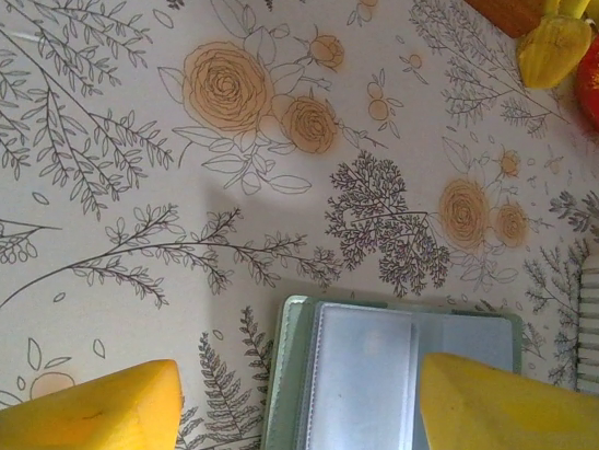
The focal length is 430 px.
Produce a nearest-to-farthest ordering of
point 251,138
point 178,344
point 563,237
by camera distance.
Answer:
point 178,344
point 251,138
point 563,237

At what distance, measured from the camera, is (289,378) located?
171 mm

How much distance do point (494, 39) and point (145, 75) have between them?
0.22 m

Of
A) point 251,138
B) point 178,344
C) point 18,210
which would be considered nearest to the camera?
point 18,210

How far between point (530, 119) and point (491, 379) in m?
0.26

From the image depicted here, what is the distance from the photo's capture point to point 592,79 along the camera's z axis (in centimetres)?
28.4

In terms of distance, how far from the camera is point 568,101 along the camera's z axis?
306mm

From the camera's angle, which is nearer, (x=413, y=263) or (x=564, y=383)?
(x=413, y=263)

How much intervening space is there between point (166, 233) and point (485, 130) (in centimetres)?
19.9

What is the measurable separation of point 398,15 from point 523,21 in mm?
95

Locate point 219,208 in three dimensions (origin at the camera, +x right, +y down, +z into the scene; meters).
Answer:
(-0.033, -0.007, 0.172)

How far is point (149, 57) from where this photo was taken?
0.537 feet

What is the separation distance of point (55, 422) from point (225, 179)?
11.7 centimetres

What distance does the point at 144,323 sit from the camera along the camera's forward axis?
15.4 cm

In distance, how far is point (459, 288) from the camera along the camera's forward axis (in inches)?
9.21

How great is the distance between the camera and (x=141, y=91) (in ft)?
0.53

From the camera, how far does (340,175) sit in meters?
0.20

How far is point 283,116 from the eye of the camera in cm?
19.1

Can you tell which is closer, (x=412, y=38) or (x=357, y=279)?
(x=357, y=279)

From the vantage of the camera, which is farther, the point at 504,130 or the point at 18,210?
the point at 504,130

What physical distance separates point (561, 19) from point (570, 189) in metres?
0.11

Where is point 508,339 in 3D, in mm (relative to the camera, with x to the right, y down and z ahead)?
(115, 63, 235)

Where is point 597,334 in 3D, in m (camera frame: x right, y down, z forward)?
(0.189, 0.069, 0.271)
